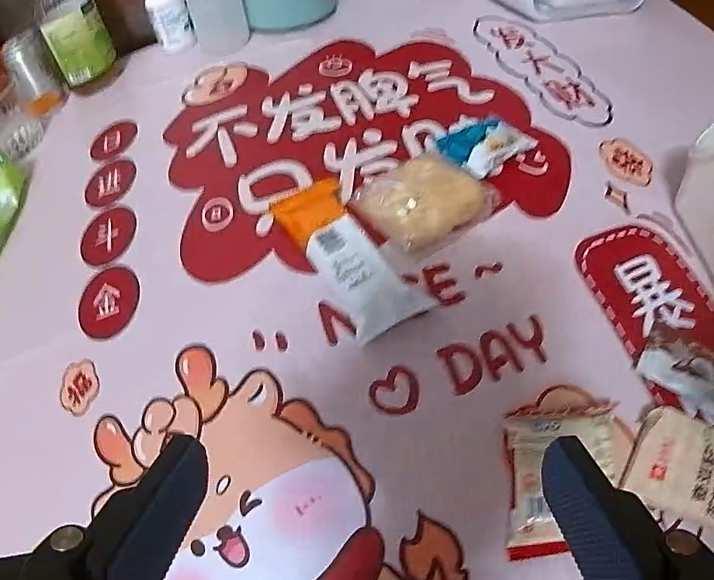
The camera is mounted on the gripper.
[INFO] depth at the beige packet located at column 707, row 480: 20.3 cm
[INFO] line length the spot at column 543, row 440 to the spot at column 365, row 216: 17.4 cm
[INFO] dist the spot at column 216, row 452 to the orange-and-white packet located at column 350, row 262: 13.7 cm
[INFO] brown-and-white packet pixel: column 684, row 371
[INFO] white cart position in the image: no white cart in this image
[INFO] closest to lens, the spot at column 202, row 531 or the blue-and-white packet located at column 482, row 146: the spot at column 202, row 531
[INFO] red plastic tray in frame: false
